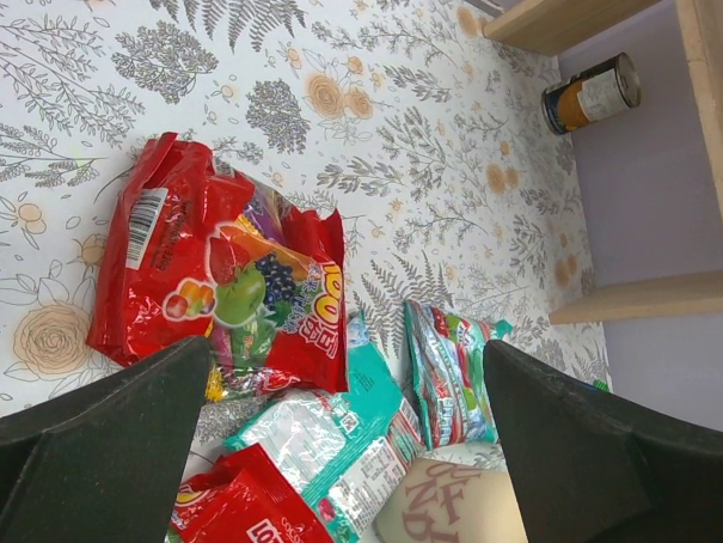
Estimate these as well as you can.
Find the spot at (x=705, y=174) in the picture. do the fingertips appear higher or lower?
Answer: Lower
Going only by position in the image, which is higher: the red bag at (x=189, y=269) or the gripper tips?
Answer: The red bag at (x=189, y=269)
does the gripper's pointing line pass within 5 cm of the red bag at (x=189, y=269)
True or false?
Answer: False
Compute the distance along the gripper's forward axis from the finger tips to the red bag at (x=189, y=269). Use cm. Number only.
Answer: 8.9
